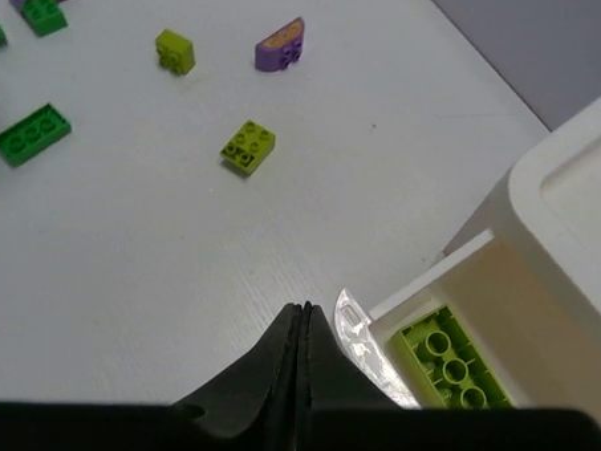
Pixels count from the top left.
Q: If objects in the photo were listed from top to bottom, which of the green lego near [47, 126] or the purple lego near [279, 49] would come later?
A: the green lego
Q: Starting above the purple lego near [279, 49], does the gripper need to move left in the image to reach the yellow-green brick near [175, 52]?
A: yes
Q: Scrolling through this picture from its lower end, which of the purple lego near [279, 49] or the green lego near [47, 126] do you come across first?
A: the green lego
